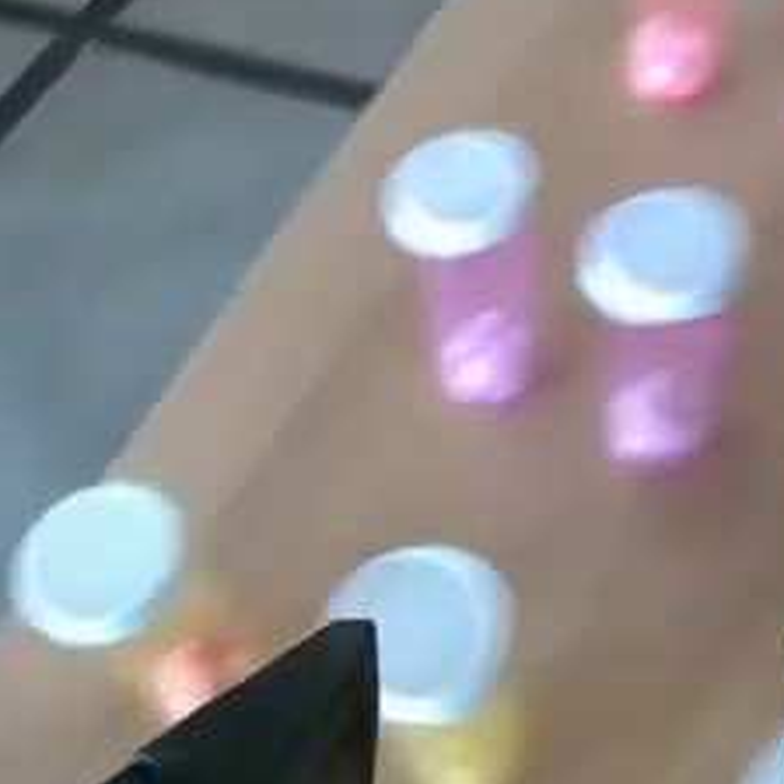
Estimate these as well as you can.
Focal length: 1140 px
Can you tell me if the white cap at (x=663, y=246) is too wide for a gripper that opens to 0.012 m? yep
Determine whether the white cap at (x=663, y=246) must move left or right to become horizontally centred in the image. left
